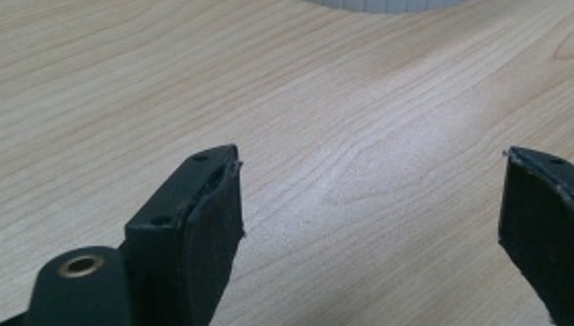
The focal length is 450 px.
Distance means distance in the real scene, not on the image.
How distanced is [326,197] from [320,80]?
0.183 feet

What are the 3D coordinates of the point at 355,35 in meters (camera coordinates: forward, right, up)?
(0.201, 0.032, 0.059)

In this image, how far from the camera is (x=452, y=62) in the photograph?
191 millimetres

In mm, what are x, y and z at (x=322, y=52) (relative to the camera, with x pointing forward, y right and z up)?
(196, 16, 49)

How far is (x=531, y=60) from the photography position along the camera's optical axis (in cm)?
19.0

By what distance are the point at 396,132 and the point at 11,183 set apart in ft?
0.458

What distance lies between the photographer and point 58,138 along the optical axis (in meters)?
0.174

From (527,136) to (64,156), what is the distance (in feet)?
0.578

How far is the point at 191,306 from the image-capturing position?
0.239 ft

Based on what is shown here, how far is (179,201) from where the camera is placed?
7.6cm

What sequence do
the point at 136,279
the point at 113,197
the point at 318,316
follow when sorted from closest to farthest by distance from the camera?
1. the point at 136,279
2. the point at 318,316
3. the point at 113,197

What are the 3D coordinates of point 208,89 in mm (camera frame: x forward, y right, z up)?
(186, -32, 30)

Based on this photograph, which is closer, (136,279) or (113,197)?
(136,279)

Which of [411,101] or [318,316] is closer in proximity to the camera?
[318,316]

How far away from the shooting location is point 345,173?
0.162 m

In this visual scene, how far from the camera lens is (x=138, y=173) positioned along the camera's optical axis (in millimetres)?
165

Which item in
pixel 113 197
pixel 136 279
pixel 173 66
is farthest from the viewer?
pixel 173 66

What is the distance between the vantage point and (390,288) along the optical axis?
0.453 feet

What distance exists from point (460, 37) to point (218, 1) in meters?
0.116

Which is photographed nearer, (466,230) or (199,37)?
(466,230)

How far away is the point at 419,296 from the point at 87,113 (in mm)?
140

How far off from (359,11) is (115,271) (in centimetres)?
17.8

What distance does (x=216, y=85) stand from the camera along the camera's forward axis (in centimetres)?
18.7
